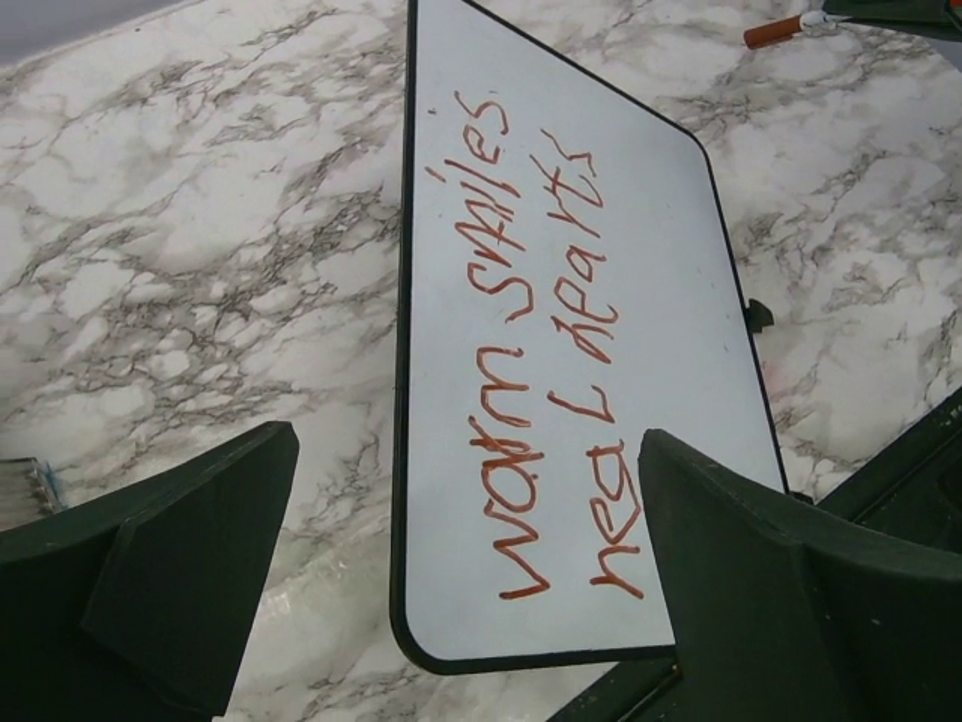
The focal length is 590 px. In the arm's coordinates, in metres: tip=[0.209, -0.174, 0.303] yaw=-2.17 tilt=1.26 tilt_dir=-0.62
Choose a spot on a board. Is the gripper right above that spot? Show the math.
Board: pixel (573, 304)
Where the gripper would land: (451, 512)
Gap right in the image ~ 0.070 m
Gap up in the image ~ 0.129 m
Image right, in the arm's axes = (cos(yaw), sin(yaw)) = (cos(-2.17), sin(-2.17)) = (-0.564, -0.826)
Image up, in the arm's axes = (-sin(yaw), cos(yaw)) = (0.826, -0.564)
Move = gap right * image right + gap up * image up = 0.070 * (-0.564, -0.826) + 0.129 * (0.826, -0.564) = (0.067, -0.131) m
New position = tip + move = (0.209, -0.174) + (0.067, -0.131) = (0.276, -0.305) m
Distance to move = sqrt(0.067**2 + (-0.131)**2) = 0.147 m
Lined up (within 0.02 m)? 0.147 >= 0.02, so no
